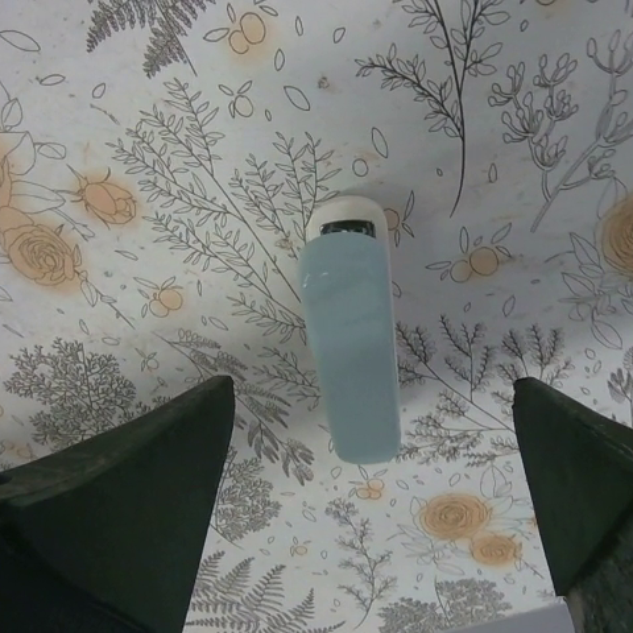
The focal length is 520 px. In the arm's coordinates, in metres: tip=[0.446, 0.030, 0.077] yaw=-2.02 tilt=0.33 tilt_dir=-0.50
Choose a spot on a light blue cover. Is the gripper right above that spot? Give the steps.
Light blue cover: at (346, 286)
Spot straight below the gripper: (372, 337)
Offset right in the image ≈ -0.007 m
Offset up in the image ≈ 0.020 m
Image right, in the arm's axes = (cos(yaw), sin(yaw)) = (cos(-2.02), sin(-2.02)) = (-0.434, -0.901)
Image up, in the arm's axes = (-sin(yaw), cos(yaw)) = (0.901, -0.434)
Move = offset right × image right + offset up × image up = -0.007 × (-0.434, -0.901) + 0.020 × (0.901, -0.434) = (0.021, -0.002) m
New position = tip + move = (0.446, 0.030) + (0.021, -0.002) = (0.467, 0.028) m
Distance to move = √(0.021² + (-0.002)²) = 0.021 m
Lined up (within 0.02 m)? 0.021 ≥ 0.02, so no
